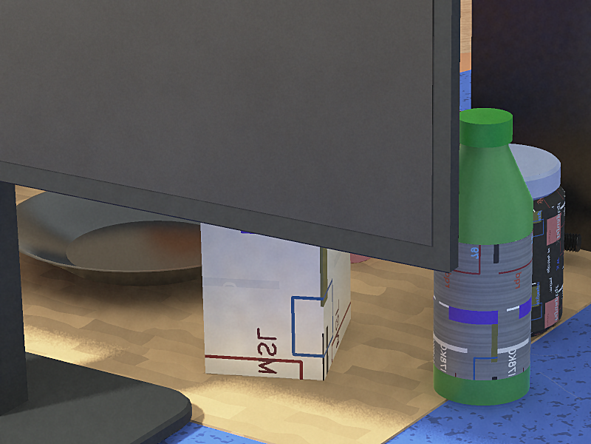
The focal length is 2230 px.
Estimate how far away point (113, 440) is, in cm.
116.5
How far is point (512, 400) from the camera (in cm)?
122.7
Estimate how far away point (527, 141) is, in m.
1.45
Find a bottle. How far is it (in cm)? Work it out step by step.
Pixel: (486, 272)
Opposite edges: (480, 405), (486, 108)
Size in pixels = √((486 - 480)² + (405 - 108)²) = 297 px
Real size ≈ 16.2 cm
Depth = focal length × real size / size in pixels = 2230 × 16.2 / 297 = 121.6 cm
